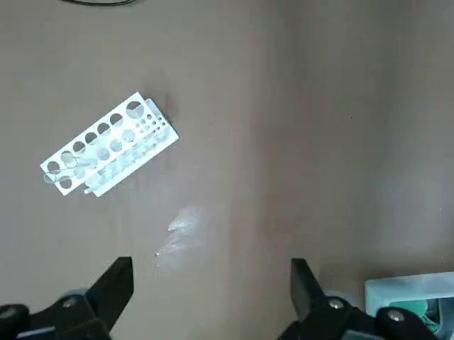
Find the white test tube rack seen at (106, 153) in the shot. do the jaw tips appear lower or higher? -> lower
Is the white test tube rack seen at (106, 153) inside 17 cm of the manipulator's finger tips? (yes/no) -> no
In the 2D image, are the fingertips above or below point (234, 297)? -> above
